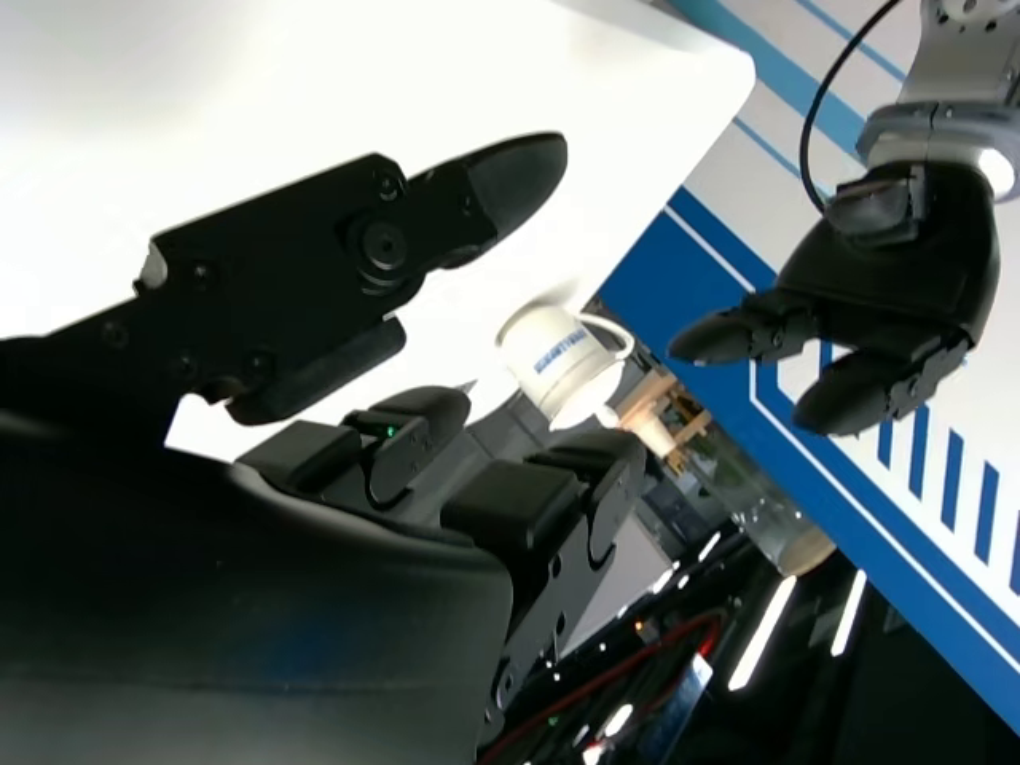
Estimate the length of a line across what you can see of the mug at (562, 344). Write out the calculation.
Actual span: about 10.7 cm
Edge pixels: (535, 306), (604, 401)
Span in the image = sqrt((604 - 535)^2 + (401 - 306)^2) = 117 px
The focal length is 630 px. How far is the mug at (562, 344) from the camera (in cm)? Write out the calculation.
Depth = focal length * actual span / span in the image = 630 * 10.7 / 117 = 57.6 cm
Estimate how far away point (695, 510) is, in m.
5.542
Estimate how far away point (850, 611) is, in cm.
351.3
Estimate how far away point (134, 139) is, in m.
0.203
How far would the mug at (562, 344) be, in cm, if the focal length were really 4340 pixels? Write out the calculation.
Depth = focal length * actual span / span in the image = 4340 * 10.7 / 117 = 396.9 cm
